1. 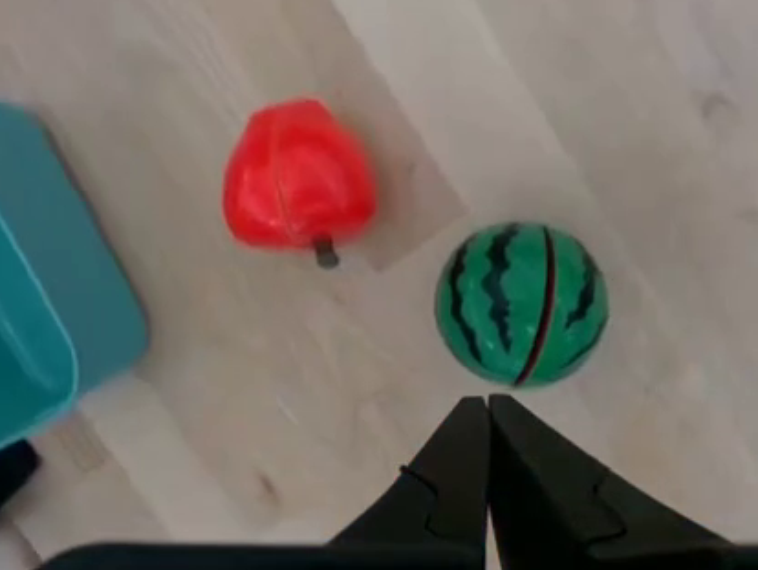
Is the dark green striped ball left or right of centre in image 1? right
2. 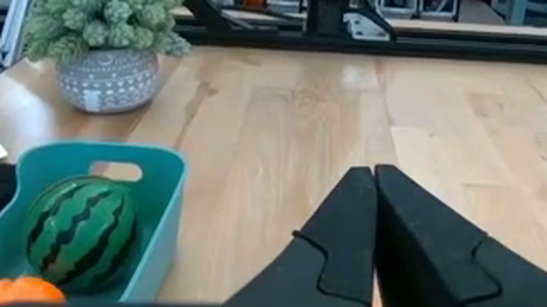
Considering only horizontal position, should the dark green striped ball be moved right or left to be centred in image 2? right
